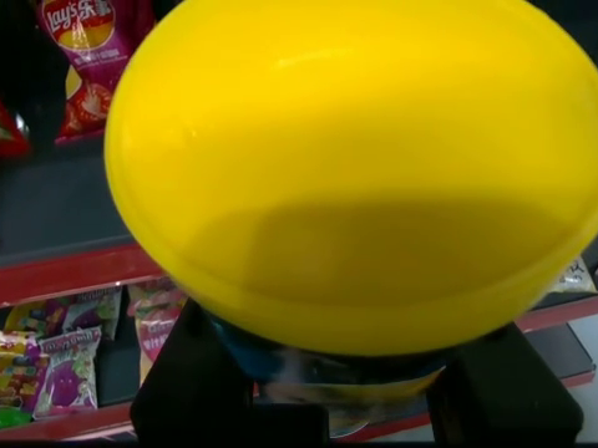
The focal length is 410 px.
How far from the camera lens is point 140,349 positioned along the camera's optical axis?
0.732 meters

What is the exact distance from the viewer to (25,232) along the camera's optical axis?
1.302ft

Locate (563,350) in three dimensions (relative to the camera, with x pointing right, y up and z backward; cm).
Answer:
(75.7, -36.2, -113.9)

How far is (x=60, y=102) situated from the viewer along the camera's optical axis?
530mm

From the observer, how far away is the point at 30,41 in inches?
20.37

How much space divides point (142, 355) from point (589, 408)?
1.186 meters

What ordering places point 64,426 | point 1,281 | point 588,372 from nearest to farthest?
point 1,281 → point 64,426 → point 588,372

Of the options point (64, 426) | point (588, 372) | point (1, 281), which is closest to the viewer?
point (1, 281)

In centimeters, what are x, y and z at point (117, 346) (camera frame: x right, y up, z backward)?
(-33.4, -22.7, -74.0)

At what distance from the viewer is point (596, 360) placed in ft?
3.895

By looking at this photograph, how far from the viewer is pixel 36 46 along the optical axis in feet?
1.713

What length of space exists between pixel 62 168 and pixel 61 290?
0.505ft

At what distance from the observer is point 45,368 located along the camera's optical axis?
70.4cm

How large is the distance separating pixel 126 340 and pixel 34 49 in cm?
49.6

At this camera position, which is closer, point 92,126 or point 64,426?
point 92,126

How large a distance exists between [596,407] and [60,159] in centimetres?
141.2

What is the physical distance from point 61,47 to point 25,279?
0.812 feet

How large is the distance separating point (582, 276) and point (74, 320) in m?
1.002

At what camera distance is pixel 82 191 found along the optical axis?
434mm

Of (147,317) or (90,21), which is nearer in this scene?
(90,21)

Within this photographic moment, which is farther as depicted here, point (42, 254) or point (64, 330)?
point (64, 330)

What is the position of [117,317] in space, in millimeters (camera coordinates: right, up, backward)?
(-346, -180, -768)

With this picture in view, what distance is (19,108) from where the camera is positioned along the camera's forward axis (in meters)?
0.529
